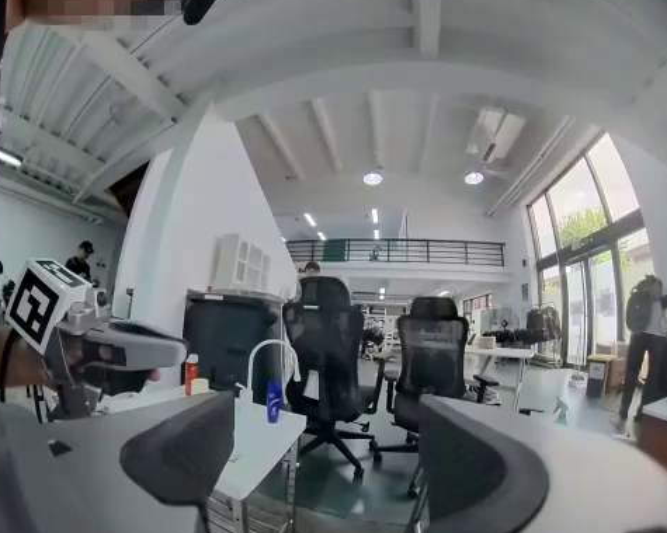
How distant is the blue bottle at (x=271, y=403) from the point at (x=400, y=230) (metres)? I'd say 6.898m.
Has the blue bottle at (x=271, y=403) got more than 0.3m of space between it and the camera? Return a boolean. True
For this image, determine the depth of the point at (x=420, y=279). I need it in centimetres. That's 649.8cm.
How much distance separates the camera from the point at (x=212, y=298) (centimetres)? About 111.5cm.
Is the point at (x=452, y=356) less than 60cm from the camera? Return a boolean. False
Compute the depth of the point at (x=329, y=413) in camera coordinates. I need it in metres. The point at (x=329, y=413) sits about 0.964m away.
